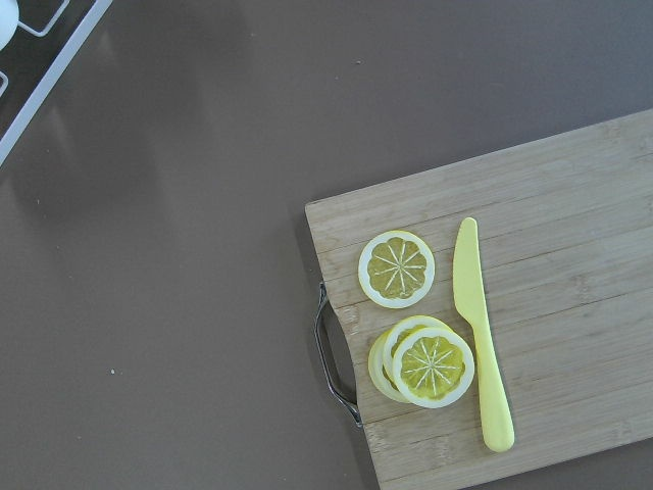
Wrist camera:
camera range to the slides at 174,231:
No slides in this image.
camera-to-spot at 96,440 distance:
0.376 m.
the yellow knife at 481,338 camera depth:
0.352 m.
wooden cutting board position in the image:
572,254
